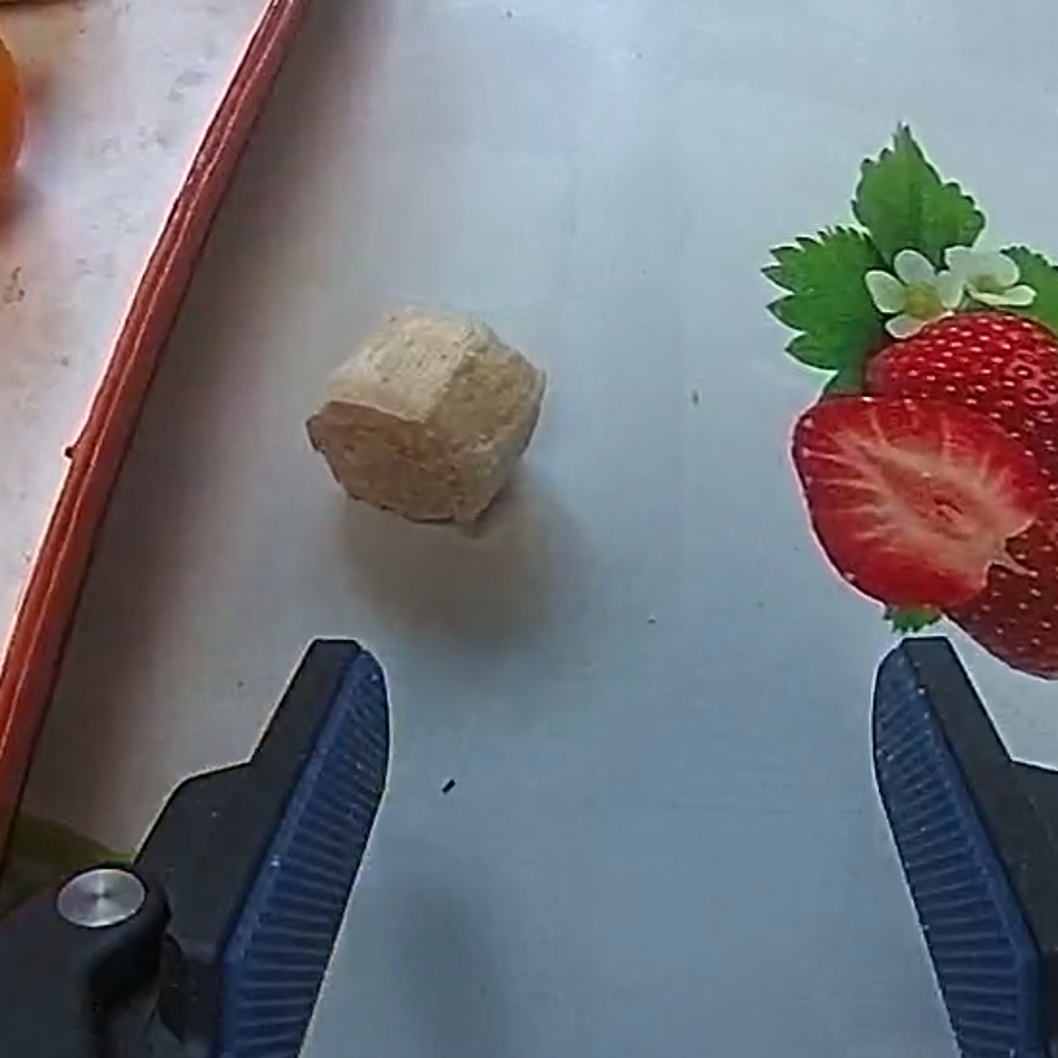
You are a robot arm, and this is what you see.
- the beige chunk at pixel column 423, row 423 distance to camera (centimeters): 13
